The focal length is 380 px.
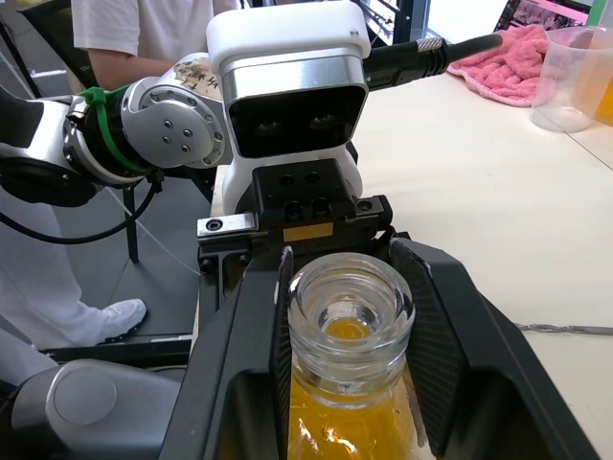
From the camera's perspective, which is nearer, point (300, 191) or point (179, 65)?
point (300, 191)

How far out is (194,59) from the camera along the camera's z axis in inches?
8.26

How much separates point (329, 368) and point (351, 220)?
0.200 ft

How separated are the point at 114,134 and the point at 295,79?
17.6 cm

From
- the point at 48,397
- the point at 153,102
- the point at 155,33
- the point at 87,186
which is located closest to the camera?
the point at 153,102

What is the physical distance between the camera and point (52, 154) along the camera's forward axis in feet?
0.804

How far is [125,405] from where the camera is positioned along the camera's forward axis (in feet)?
1.143

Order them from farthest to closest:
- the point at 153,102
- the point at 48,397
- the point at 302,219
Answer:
the point at 48,397, the point at 153,102, the point at 302,219

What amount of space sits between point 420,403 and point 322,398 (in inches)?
0.96

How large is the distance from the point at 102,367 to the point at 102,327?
780 mm

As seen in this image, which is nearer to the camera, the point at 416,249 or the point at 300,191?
the point at 416,249

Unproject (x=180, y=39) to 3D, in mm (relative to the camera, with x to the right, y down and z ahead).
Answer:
(-306, -453, 905)

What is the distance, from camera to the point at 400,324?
0.251 feet

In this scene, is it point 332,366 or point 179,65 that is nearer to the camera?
point 332,366

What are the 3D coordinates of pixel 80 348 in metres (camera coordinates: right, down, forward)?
(-0.598, 0.324, 0.983)

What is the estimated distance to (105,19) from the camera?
30.42 inches

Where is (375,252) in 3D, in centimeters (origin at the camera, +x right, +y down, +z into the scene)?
(2.6, 1.0, 14.1)

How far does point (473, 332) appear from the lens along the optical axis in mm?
61

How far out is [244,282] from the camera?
0.077m

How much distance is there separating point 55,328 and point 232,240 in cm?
101.3

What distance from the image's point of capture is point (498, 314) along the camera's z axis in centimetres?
6.5

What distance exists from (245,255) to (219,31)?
0.070 meters

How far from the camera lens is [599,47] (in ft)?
1.313
